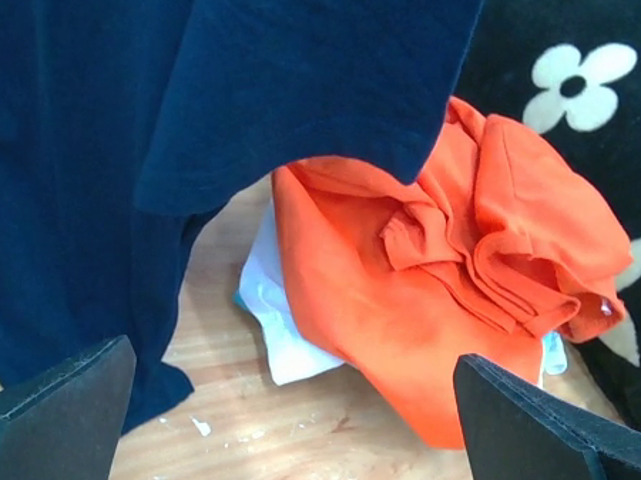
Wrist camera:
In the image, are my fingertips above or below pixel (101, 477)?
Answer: above
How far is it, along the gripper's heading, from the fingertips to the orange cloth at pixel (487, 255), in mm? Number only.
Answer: 196
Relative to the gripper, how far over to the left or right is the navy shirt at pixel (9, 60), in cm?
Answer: left: 18.1
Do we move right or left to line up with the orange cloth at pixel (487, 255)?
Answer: right
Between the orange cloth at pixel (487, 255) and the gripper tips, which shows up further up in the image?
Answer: the orange cloth at pixel (487, 255)
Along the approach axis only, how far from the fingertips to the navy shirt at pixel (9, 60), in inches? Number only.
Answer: 9.5
